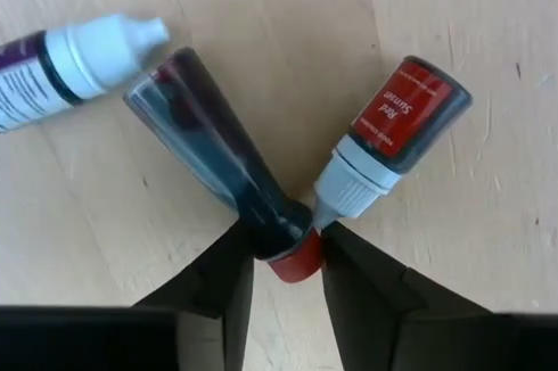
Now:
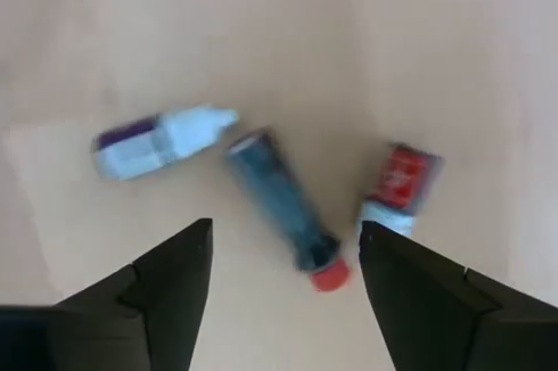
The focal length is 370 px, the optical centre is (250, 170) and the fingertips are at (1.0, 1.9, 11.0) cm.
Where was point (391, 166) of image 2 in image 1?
[389, 91]
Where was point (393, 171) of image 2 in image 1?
[391, 98]
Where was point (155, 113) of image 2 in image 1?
[39, 31]
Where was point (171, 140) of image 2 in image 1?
[62, 67]
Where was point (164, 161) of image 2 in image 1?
[59, 100]
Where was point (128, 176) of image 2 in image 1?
[11, 124]
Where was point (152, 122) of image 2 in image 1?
[35, 43]
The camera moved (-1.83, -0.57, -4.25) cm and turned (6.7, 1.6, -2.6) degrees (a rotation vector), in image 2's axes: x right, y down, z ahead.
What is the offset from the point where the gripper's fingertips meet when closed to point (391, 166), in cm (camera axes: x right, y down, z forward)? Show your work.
Same point in image 1: (389, 91)
Lens distortion: small
With the camera's turn undone = (389, 91) rotated by (-6.7, -1.6, 2.6) degrees = (377, 142)
Disparity in y = 142 − 166 = -24 px
Pixels from centre = 142 − 170 = -28 px
Depth = (focal length × move down − pixels from centre × move ahead) / disparity = (370 × (-0.57) − (-28) × (-4.25)) / (-24) = (-210.9 − 119) / (-24) = -329.9 / (-24) = 13.7 cm
Right of the camera = (x − centre x) × depth / focal length = (391 − 250) × 13.7 / 370 = 5.2 cm
Down from the camera = (y − centre y) × depth / focal length = (166 − 170) × 13.7 / 370 = -0.1 cm
From the fingertips = (right, down, depth) − fingertips = (5.2, -0.1, 13.7) − (1.0, 1.9, 11.0) = (4.2, -2.0, 2.7) cm
Between the fingers? no
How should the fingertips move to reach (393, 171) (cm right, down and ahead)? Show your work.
Same point in image 1: (391, 98)
Lens distortion: small
With the camera's turn undone = (391, 98) rotated by (-6.7, -1.6, 2.6) degrees = (379, 149)
Disparity in y = 149 − 171 = -22 px
Pixels from centre = 149 − 170 = -21 px
Depth = (focal length × move down − pixels from centre × move ahead) / disparity = (370 × (-0.57) − (-21) × (-4.25)) / (-22) = (-210.9 − 89.25) / (-22) = -300.15 / (-22) = 13.6 cm
Right of the camera = (x − centre x) × depth / focal length = (393 − 250) × 13.6 / 370 = 5.3 cm
Down from the camera = (y − centre y) × depth / focal length = (171 − 170) × 13.6 / 370 = 0.0 cm
From the fingertips = (right, down, depth) − fingertips = (5.3, 0.0, 13.6) − (1.0, 1.9, 11.0) = (4.3, -1.9, 2.6) cm
Between the fingers? no
